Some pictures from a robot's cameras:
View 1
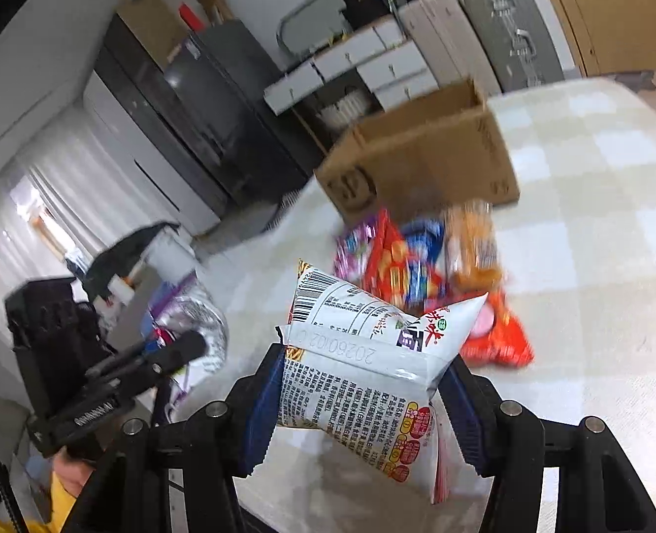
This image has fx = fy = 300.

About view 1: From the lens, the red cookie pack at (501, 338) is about 17.9 cm away.
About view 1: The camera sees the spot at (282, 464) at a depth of 23.7 cm.
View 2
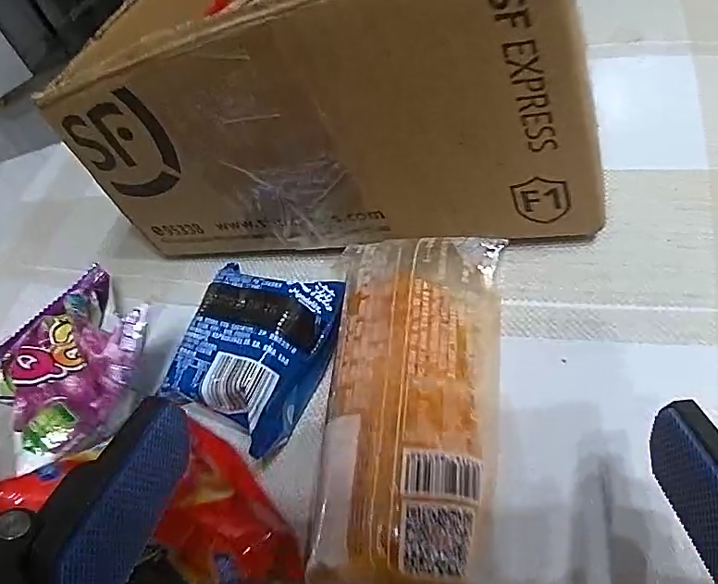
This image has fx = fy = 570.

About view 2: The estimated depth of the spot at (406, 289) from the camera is 17.7 cm.
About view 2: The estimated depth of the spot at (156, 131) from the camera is 20.3 cm.
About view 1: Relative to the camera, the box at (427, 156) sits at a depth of 28.8 cm.
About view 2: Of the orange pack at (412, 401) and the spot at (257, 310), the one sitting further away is the spot at (257, 310).
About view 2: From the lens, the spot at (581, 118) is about 15.2 cm away.
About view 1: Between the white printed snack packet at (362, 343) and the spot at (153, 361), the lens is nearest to the white printed snack packet at (362, 343).
